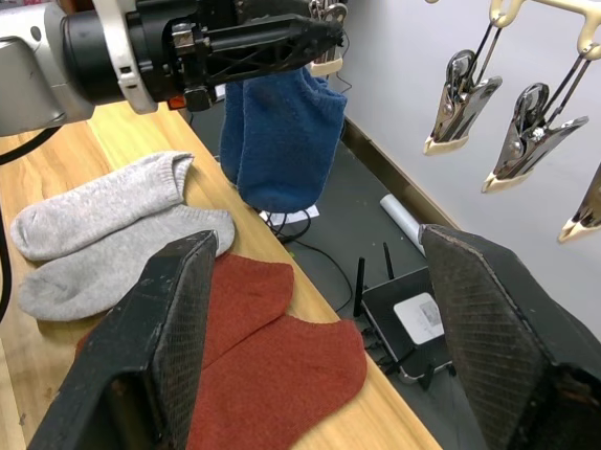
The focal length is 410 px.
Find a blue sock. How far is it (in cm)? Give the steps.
Pixel: (292, 112)
Edge pixels: (243, 137), (336, 143)
Span in pixels = sqrt((336 - 243)**2 + (143 - 137)**2) = 93 px
Actual span ~ 8.0 cm
Distance from the camera = focal length * actual span / span in pixels = 410 * 8.0 / 93 = 35.3 cm
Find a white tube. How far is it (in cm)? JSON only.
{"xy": [391, 204], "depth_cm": 123.6}
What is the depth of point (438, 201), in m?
1.143
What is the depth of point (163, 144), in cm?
46.4
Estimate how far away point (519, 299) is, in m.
0.067
